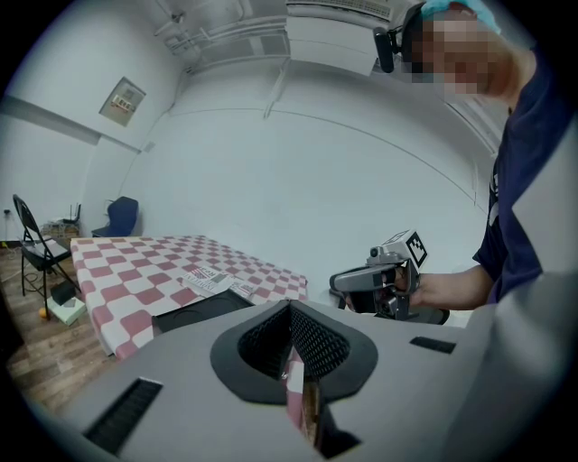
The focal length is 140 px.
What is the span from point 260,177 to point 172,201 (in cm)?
105.5

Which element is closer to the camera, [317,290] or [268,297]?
[268,297]

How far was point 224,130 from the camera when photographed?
1139 mm

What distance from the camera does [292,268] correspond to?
42.34 inches

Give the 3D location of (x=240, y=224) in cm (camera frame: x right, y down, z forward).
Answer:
(-40.6, -6.0, 111.9)

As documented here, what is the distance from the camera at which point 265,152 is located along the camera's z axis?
1.09 metres

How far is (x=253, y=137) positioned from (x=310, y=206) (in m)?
0.84

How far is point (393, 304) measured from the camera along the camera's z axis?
0.581 feet

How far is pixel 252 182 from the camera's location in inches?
43.43

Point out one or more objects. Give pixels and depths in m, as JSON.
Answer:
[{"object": "box", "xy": [203, 309], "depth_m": 0.280}]

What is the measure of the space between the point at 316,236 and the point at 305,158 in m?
0.66

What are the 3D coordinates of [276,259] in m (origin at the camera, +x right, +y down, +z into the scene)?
(-0.095, 0.230, 1.090)

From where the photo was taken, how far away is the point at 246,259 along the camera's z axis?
0.98 m

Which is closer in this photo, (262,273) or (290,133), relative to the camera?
(262,273)

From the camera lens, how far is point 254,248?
1110 mm

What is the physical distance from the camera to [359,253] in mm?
1020

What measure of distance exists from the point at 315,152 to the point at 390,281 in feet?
3.74

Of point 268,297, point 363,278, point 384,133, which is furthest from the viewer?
point 384,133
